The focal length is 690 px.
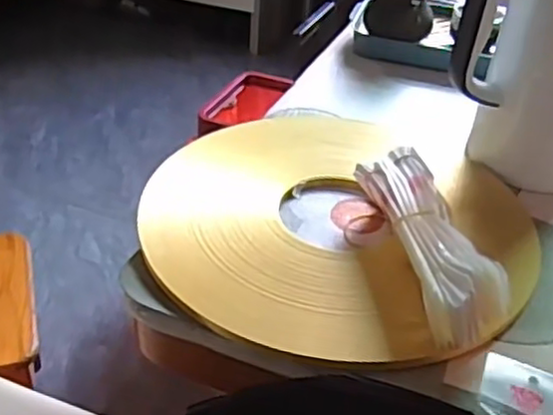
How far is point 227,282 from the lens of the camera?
23.61 inches

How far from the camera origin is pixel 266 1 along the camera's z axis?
7.453 ft

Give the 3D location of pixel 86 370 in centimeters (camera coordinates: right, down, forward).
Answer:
(-32.6, 27.9, 118.9)

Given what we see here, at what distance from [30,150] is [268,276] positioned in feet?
4.574

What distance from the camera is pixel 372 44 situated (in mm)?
1033

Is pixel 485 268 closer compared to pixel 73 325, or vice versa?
pixel 485 268

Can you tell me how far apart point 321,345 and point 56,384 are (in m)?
0.825

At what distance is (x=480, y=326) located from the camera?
0.536 meters

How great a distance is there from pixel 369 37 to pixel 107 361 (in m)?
0.691

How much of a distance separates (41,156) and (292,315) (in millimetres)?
1403

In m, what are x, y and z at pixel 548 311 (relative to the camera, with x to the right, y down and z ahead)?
(0.239, 0.091, 0.601)

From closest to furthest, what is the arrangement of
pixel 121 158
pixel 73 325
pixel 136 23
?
pixel 73 325 → pixel 121 158 → pixel 136 23

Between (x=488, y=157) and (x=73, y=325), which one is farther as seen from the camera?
(x=73, y=325)

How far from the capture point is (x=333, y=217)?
0.695 metres

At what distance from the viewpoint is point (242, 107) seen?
1.299 meters

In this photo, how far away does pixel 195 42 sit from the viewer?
2470 mm

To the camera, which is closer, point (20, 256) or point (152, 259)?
point (152, 259)

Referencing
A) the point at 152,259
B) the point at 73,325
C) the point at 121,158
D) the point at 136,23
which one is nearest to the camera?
the point at 152,259

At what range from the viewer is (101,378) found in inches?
46.46

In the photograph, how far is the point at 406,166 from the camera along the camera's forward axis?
2.174ft

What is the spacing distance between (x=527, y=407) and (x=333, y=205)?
0.383 m

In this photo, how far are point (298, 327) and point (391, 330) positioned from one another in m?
0.076

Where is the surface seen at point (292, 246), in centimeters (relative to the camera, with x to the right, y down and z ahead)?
(1.5, 3.7, 64.5)
